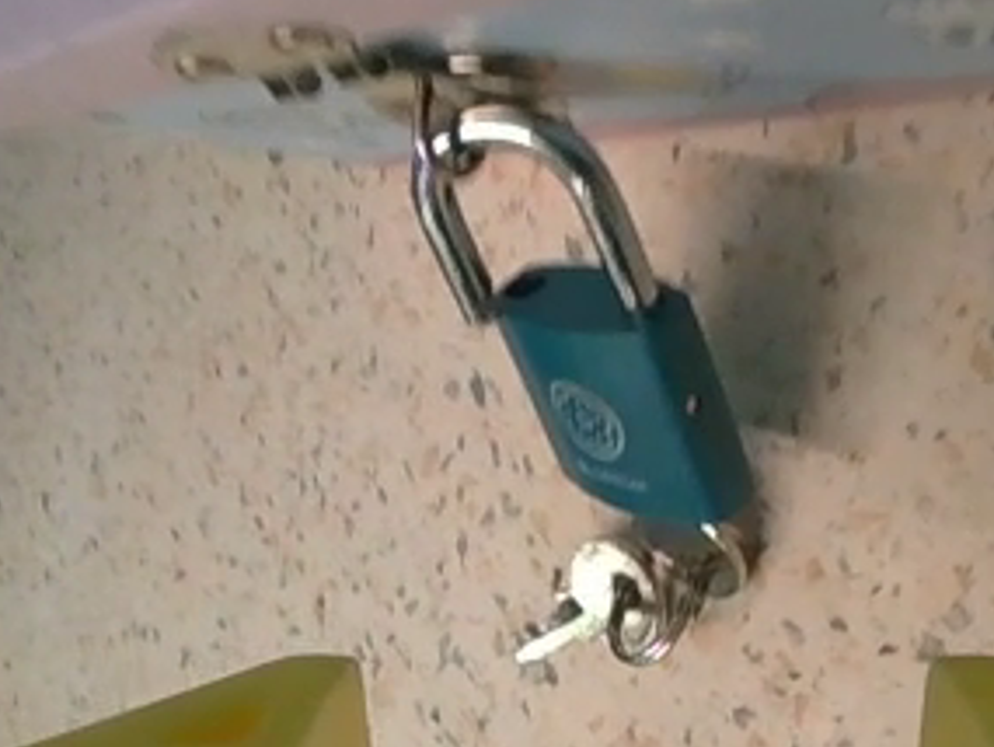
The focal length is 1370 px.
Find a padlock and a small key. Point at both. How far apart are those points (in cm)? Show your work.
Padlock: at (605, 343), depth ≈ 13.1 cm
Small key: at (605, 584), depth ≈ 16.0 cm
Difference in the image plane ≈ 3.1 cm
Depth difference = 16.0 - 13.1 = 2.9 cm
Total distance = √(difference in the image plane² + depth difference²) = √(3.1² + 2.9²) = 4.2 cm
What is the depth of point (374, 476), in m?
0.21
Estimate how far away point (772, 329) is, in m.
0.15
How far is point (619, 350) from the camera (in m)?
0.13
